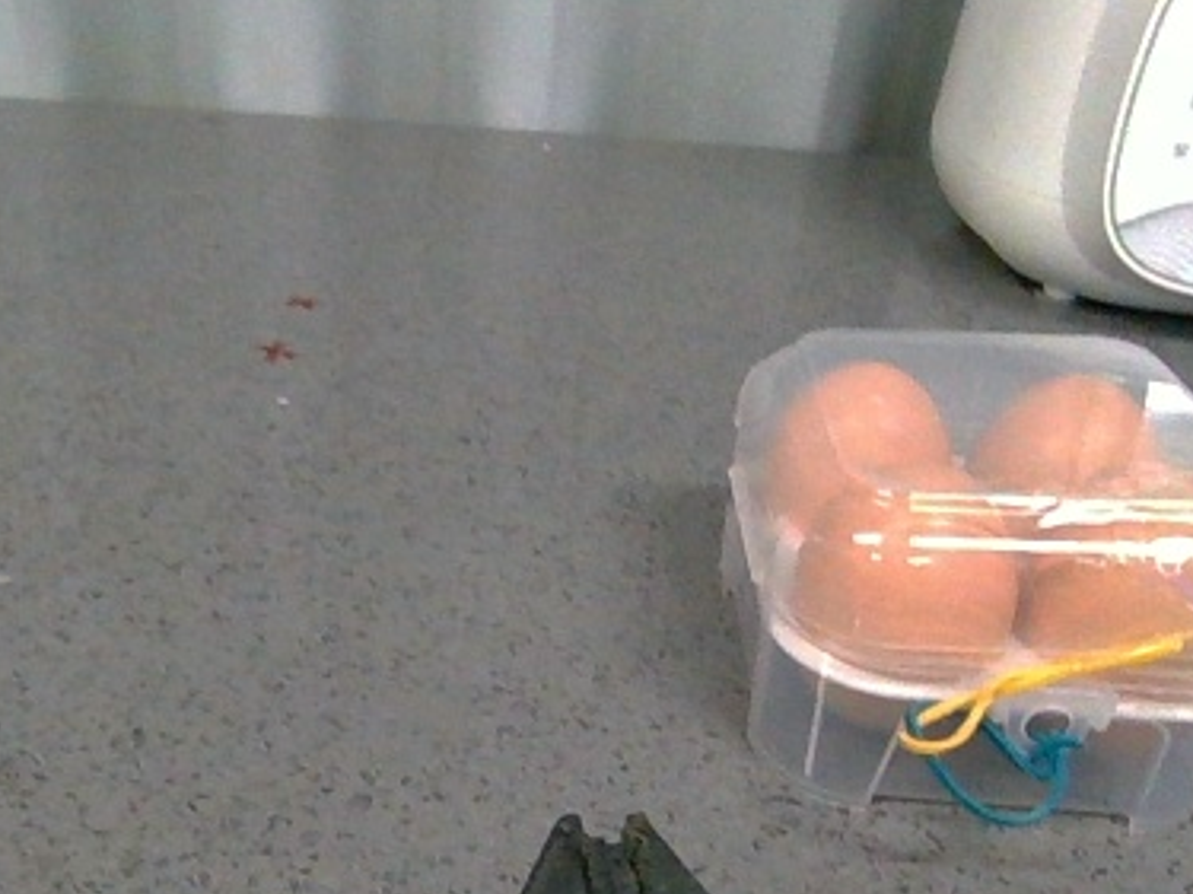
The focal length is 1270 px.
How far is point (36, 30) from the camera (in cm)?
69.4
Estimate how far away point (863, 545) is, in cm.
23.3
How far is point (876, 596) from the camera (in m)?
0.23
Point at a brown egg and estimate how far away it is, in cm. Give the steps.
Location: (863, 424)
Edge pixels: (768, 473), (929, 398)
Size in the image = √((929 − 768)² + (473 − 398)²) = 178 px
Actual size ≈ 3.8 cm
Depth = focal length × actual size / size in the image = 1270 × 3.8 / 178 = 27.1 cm
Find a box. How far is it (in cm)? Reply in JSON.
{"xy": [1019, 529], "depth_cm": 23.4}
